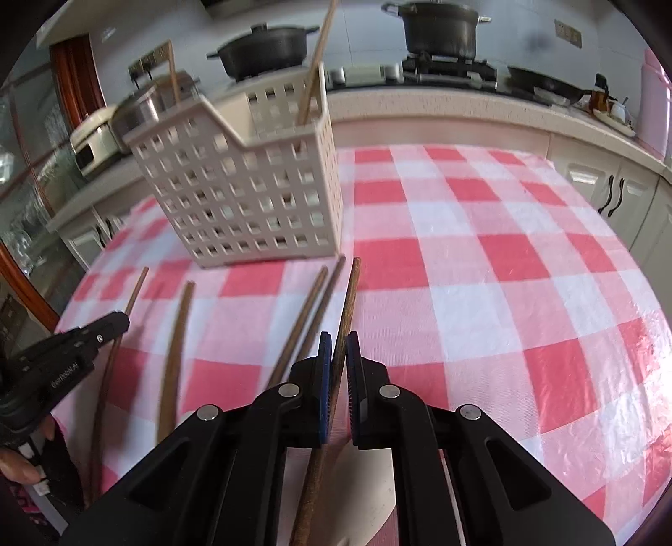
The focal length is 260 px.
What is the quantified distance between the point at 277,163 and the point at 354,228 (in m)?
0.106

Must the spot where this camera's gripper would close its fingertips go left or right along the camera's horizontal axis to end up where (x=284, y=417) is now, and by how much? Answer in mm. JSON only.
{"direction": "left", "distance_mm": 17}

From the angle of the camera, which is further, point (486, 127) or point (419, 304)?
point (486, 127)

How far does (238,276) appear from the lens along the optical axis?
0.711 feet

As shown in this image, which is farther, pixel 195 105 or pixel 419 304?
pixel 419 304

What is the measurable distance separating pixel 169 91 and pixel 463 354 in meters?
0.927

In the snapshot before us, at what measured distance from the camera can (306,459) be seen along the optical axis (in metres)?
0.111

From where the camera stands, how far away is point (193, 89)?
2.002ft

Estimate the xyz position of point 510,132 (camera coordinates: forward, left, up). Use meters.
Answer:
(0.324, -0.301, 0.254)

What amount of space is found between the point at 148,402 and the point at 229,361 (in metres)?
0.080

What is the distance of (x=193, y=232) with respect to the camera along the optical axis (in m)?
0.197

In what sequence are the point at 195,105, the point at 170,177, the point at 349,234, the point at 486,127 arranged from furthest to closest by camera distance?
the point at 486,127
the point at 349,234
the point at 170,177
the point at 195,105

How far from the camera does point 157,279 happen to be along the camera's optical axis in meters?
0.238

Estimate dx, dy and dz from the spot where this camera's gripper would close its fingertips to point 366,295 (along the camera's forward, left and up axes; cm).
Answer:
(5.3, -1.9, 2.4)

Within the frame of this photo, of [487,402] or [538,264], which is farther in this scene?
[538,264]

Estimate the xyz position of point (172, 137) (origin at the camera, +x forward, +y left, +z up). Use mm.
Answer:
(132, 113, 96)

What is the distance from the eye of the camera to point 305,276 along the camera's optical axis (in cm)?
20.5

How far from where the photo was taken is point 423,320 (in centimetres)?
16.2

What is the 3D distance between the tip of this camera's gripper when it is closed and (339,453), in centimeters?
5.8

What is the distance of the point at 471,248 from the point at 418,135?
26.5 cm

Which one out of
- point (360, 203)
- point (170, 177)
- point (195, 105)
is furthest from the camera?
point (360, 203)

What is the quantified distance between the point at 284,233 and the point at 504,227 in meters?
0.203

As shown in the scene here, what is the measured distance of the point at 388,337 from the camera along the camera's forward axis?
0.158m

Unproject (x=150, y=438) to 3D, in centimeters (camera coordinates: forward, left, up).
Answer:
(12.0, 13.3, -11.4)

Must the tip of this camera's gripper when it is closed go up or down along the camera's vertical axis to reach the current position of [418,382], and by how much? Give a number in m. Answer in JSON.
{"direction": "down", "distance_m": 0.023}

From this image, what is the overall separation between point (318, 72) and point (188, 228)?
0.551 ft

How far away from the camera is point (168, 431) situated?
12.0 cm
